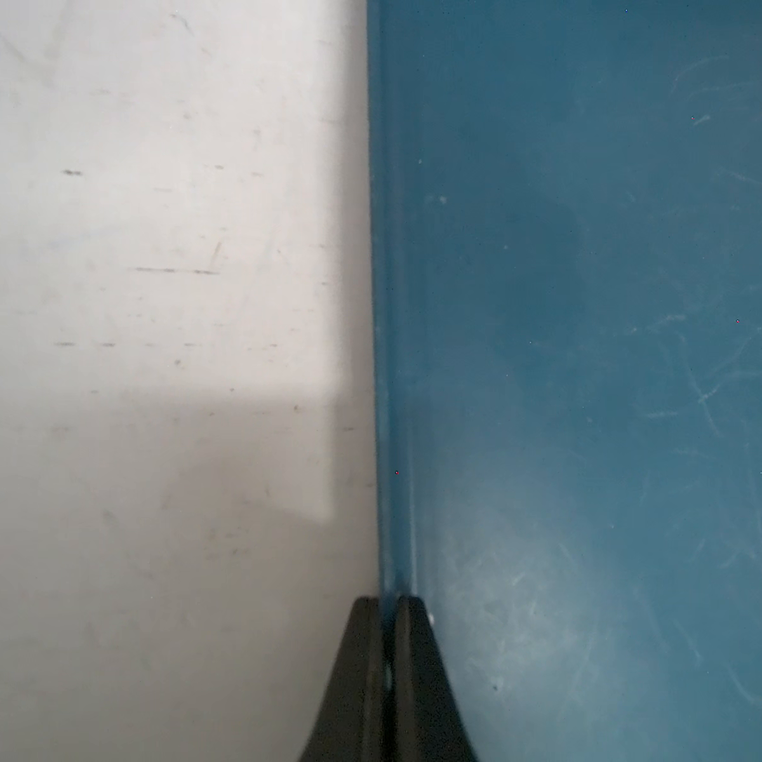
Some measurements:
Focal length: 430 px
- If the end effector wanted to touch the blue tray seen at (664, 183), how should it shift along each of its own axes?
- right by 2.8 inches; up by 3.1 inches; forward by 2.3 inches
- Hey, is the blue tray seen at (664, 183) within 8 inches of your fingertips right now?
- yes
